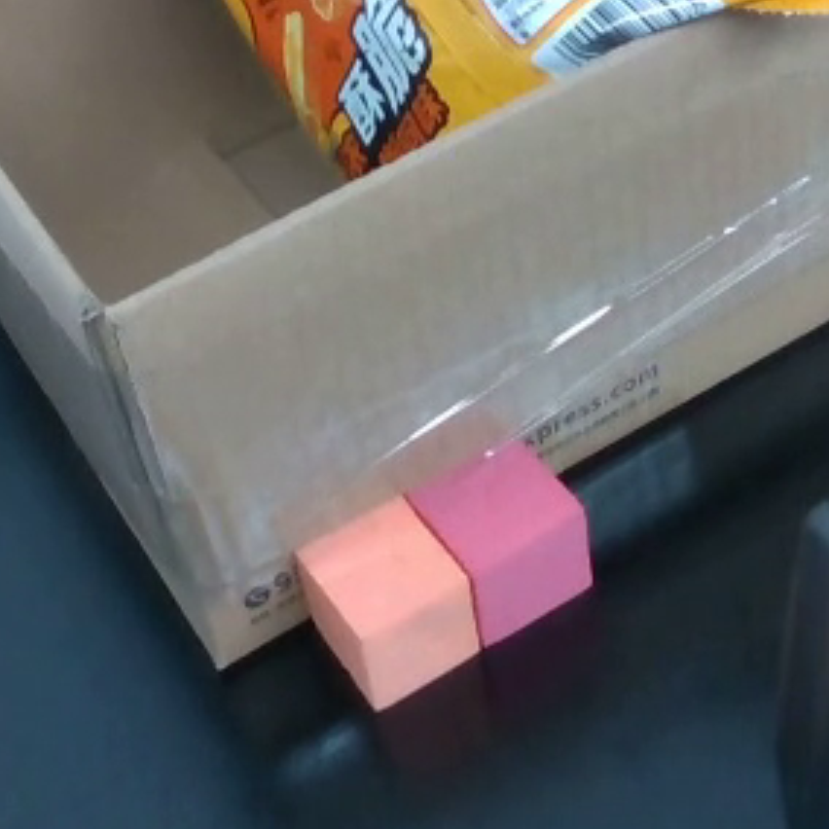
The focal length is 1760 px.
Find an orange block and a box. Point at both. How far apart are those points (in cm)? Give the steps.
Orange block: pixel (392, 599), depth ≈ 48.1 cm
Box: pixel (267, 342), depth ≈ 44.4 cm
Offset across the image ≈ 8.1 cm
Depth offset = 48.1 − 44.4 = 3.7 cm
Distance = √(offset across the image² + depth offset²) = √(8.1² + 3.7²) = 8.9 cm
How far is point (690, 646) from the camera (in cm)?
48.6
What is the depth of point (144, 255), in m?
0.654
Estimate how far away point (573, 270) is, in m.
0.488
